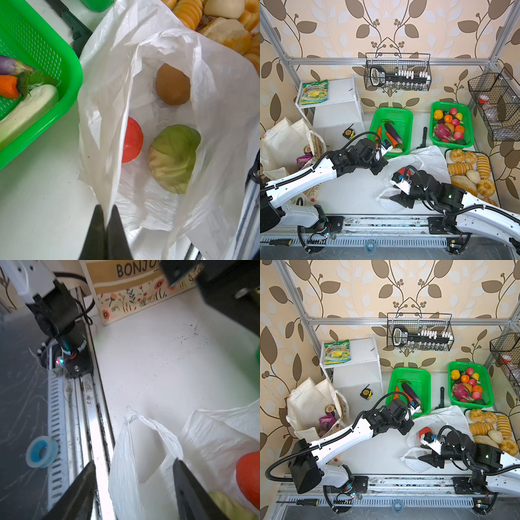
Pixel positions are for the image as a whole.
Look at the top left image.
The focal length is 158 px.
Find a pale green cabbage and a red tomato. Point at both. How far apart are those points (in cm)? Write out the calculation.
Pale green cabbage: at (174, 157), depth ≈ 22.7 cm
Red tomato: at (132, 139), depth ≈ 23.8 cm
Offset across the image ≈ 6.4 cm
Depth offset = 23.8 - 22.7 = 1.1 cm
Total distance = sqrt(offset across the image^2 + depth offset^2) = sqrt(6.4^2 + 1.1^2) = 6.5 cm
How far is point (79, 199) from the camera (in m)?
0.264
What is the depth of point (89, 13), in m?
0.370
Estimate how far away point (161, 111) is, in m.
0.319
